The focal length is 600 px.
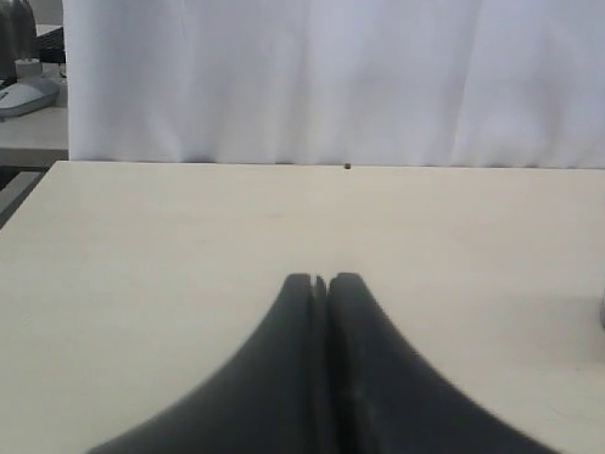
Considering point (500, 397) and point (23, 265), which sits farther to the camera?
point (23, 265)

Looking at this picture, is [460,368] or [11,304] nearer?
[460,368]

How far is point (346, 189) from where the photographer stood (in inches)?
25.00

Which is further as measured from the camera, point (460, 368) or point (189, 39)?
point (189, 39)

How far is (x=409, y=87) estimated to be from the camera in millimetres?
640

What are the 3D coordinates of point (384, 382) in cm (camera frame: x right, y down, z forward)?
(1.0, 2.0, 7.7)

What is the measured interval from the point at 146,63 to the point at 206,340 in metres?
0.329

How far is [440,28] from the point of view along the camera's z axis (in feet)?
1.996

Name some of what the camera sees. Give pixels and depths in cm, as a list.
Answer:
- computer mouse [18,99]: 82.4 cm
- metal bottle [9,12]: 90.6 cm
- grey desk [6,139]: 75.4 cm

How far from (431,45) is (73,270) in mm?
409

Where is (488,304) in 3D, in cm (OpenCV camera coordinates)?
(14.6, 6.1, 46.9)

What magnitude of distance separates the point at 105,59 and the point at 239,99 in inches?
5.53

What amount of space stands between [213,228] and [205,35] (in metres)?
0.203

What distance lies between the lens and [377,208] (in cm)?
60.0

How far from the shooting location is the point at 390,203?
61.0 centimetres

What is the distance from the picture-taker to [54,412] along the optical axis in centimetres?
37.4

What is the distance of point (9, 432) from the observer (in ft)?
1.183

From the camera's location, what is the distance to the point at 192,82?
2.080 feet
